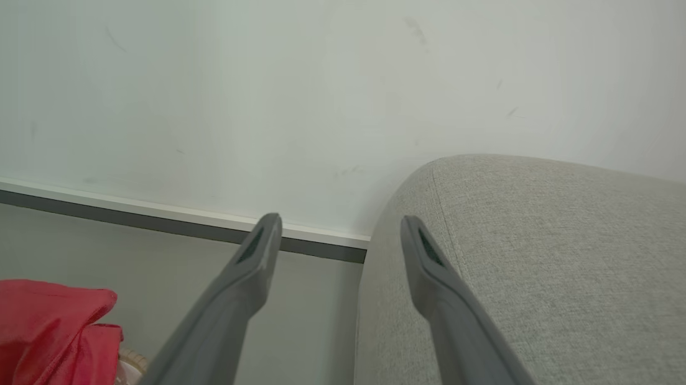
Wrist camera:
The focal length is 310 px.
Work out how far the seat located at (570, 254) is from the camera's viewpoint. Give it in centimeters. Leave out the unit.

18.8

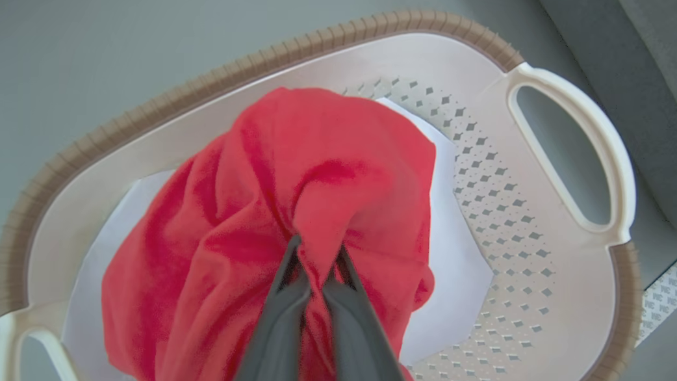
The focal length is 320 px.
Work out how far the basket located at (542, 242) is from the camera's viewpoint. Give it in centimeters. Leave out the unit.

21.0

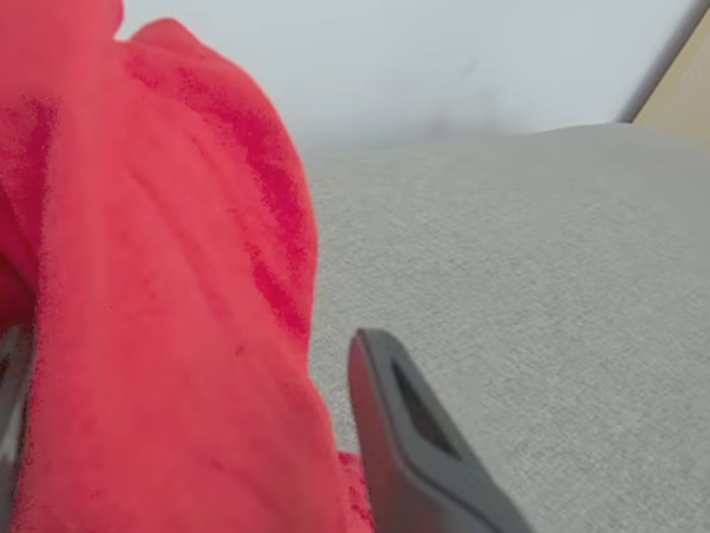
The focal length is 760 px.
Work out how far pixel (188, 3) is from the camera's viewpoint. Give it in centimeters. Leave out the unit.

44.1

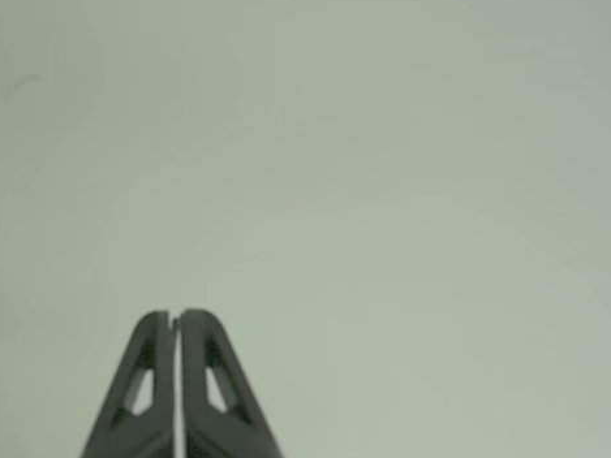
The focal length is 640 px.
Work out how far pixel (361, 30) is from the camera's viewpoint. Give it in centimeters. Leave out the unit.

56.3

